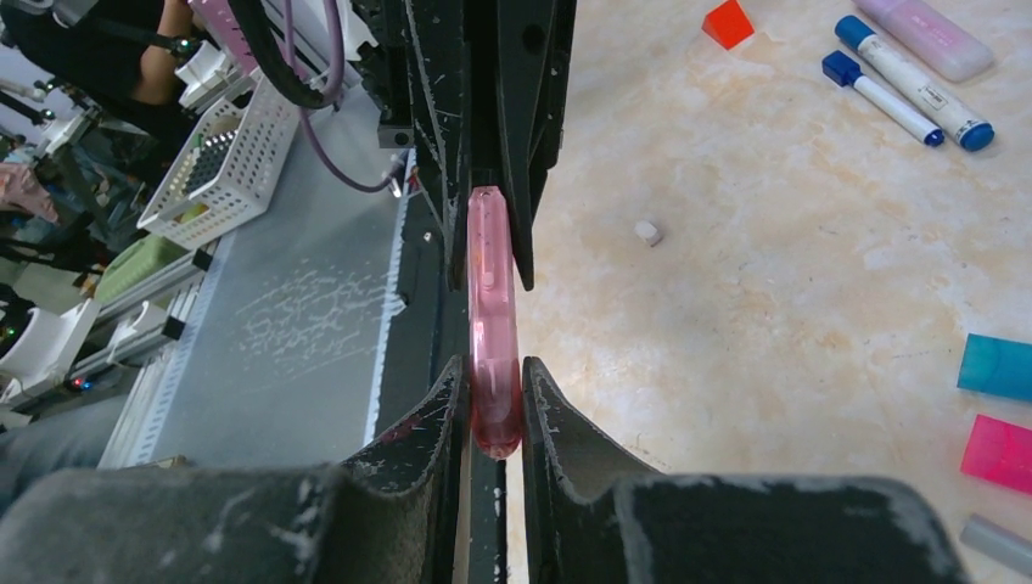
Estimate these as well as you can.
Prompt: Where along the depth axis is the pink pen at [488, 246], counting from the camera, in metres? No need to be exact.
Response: around 0.15 metres

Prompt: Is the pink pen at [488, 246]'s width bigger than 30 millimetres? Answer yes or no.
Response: no

